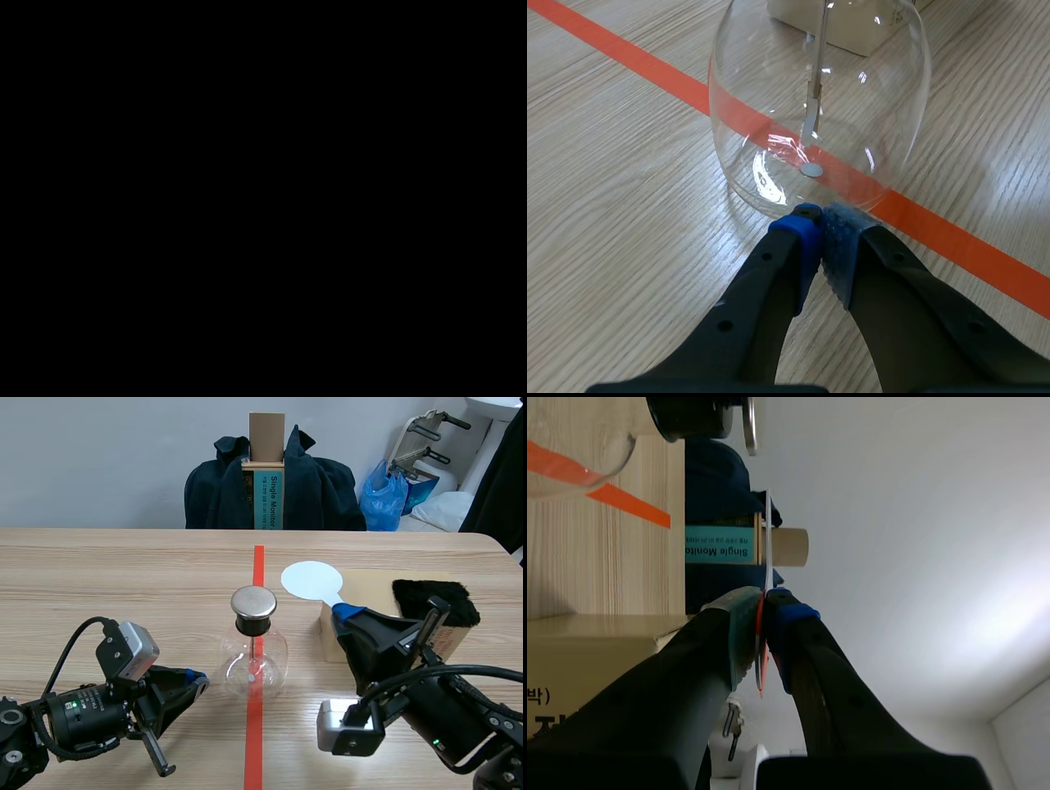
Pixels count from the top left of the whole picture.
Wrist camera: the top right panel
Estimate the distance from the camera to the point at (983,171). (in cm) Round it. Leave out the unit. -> 20
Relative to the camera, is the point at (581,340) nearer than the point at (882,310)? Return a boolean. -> false
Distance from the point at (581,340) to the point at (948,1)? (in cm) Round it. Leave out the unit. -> 35
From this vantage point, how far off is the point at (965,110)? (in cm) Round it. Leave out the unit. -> 22
